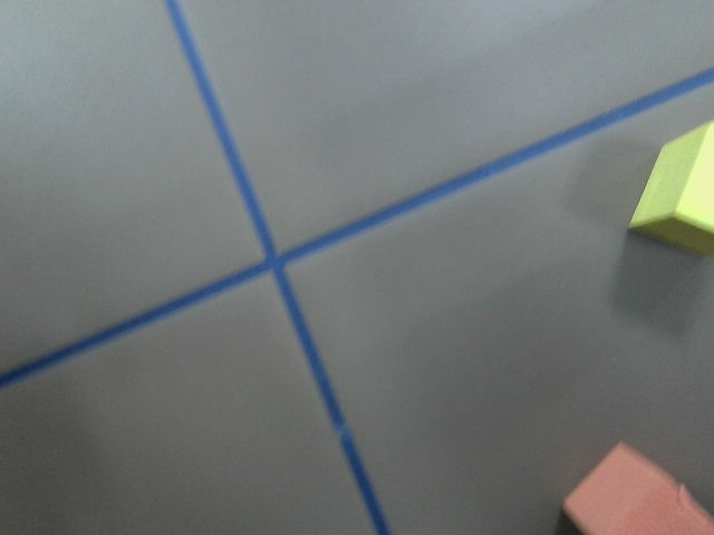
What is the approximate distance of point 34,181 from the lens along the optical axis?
15.64 inches

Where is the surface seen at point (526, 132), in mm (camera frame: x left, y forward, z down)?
(-125, 384, -103)

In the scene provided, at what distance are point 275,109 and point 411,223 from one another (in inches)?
5.27

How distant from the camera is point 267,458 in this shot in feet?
1.26

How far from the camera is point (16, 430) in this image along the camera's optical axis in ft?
1.29

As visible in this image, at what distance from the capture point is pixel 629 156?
38.1cm

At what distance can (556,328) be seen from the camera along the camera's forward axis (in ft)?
1.25

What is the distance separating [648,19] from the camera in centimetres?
38.2

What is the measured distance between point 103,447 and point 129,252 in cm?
14.8

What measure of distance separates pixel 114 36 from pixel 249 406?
0.30m

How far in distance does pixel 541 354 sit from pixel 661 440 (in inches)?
4.15

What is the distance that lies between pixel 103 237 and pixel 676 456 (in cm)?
45.4

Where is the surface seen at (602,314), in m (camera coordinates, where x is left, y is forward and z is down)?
(-0.179, 0.379, 0.032)

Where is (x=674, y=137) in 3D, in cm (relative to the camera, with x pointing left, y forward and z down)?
(-23.3, 38.0, -9.8)

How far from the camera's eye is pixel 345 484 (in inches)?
15.05

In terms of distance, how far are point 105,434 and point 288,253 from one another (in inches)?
7.62

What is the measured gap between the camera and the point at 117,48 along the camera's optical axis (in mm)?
397

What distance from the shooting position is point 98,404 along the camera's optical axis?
0.39m
